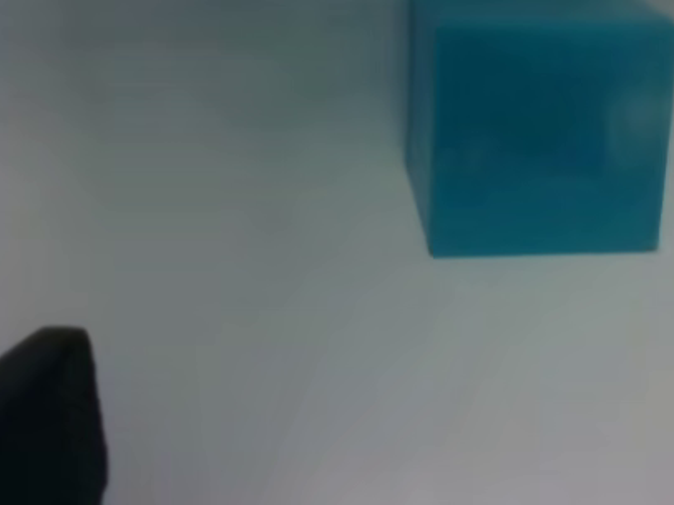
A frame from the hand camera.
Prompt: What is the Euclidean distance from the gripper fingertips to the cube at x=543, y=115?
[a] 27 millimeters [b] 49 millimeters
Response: [b] 49 millimeters

